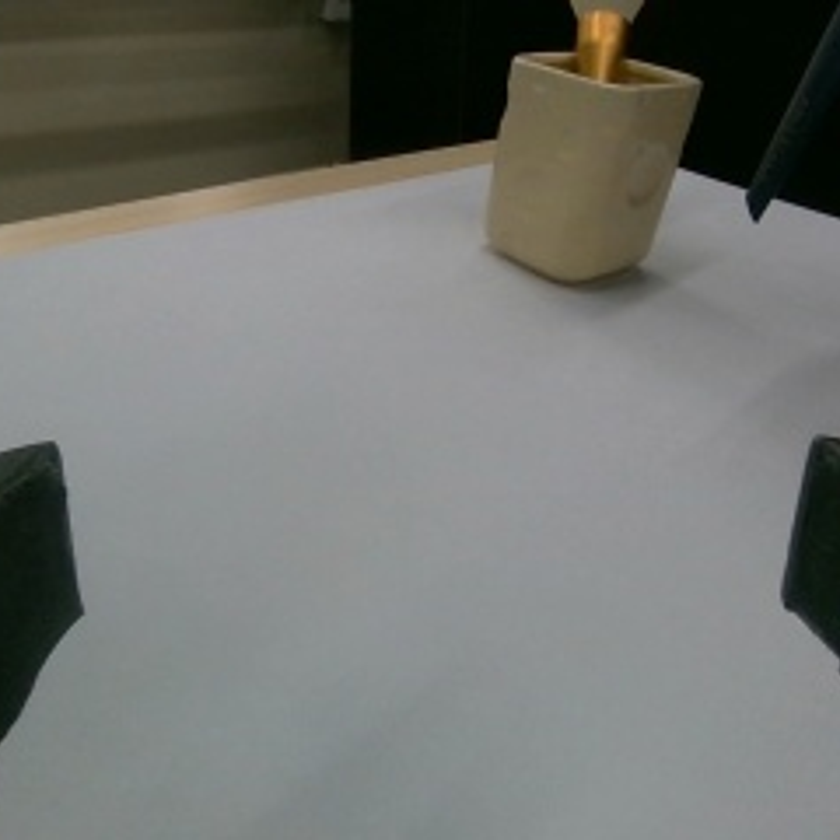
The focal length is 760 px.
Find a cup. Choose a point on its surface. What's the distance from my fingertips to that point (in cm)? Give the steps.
Where the fingertips would meet: at (419, 471), depth ≈ 11.4 cm
Cup: at (589, 166), depth ≈ 38.9 cm
Ahead = object depth − fingertip depth = 38.9 − 11.4 = 27.5 cm
Right of the fingertips ≈ 11.1 cm
Down from the fingertips ≈ -13.8 cm
Straight-line distance = √(ahead² + right² + down²) = √(27.5² + 11.1² + (-13.8)²) = 32.7 cm
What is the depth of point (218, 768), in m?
0.183
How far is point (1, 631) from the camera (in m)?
0.074
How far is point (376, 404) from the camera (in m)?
0.318
